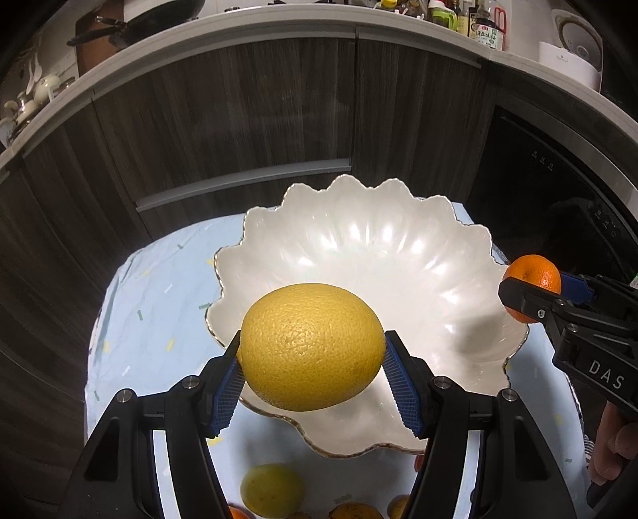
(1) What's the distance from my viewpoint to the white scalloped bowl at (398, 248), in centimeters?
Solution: 28.1
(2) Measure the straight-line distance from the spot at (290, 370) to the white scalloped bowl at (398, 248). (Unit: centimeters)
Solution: 24.4
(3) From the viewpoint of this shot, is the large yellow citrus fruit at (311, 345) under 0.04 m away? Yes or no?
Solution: No
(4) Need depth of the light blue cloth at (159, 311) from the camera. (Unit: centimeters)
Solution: 24.1
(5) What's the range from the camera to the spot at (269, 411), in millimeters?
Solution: 132
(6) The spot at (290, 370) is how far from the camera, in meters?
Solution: 0.071
